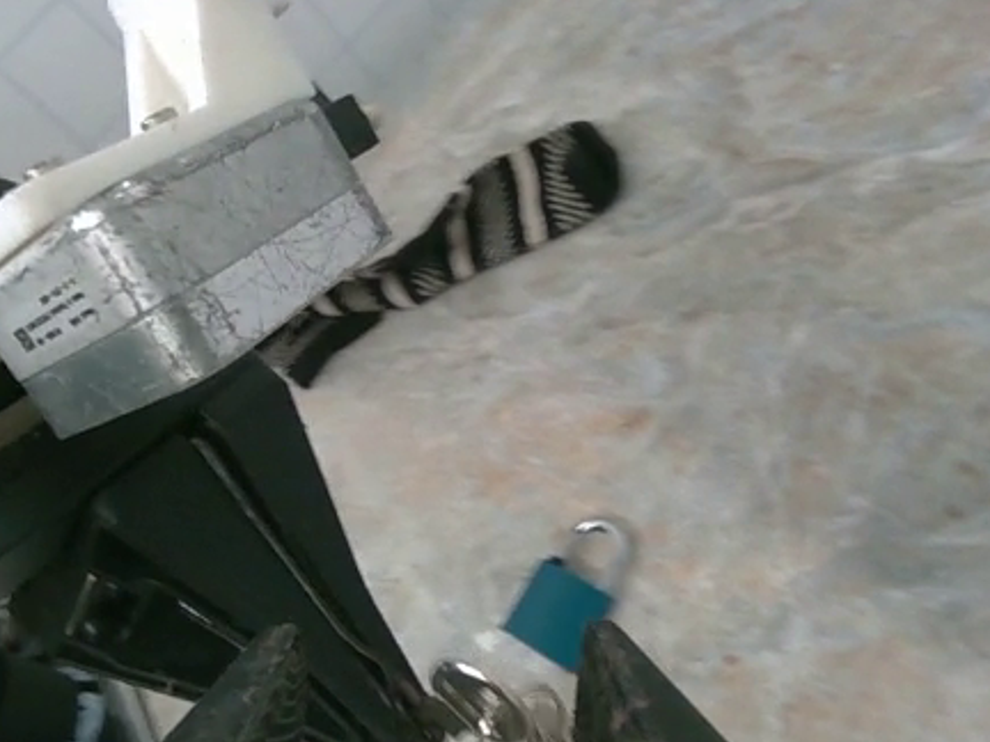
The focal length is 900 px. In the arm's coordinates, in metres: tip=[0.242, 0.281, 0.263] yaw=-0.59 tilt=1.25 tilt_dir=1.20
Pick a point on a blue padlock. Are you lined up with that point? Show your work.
Blue padlock: pixel (555, 603)
Spot straight below the gripper: below the image
Error right in the image ~ -0.095 m
Error up in the image ~ 0.126 m
Image right, in the arm's axes = (cos(yaw), sin(yaw)) = (cos(-0.59), sin(-0.59)) = (0.831, -0.556)
Image up, in the arm's axes = (-sin(yaw), cos(yaw)) = (0.556, 0.831)
Move = error right * image right + error up * image up = -0.095 * (0.831, -0.556) + 0.126 * (0.556, 0.831) = (-0.009, 0.158) m
Target = tip + move = (0.242, 0.281) + (-0.009, 0.158) = (0.233, 0.439) m
Length of the move = sqrt((-0.009)**2 + 0.158**2) = 0.158 m
Lined up (within 0.02 m)? 0.158 >= 0.02, so no
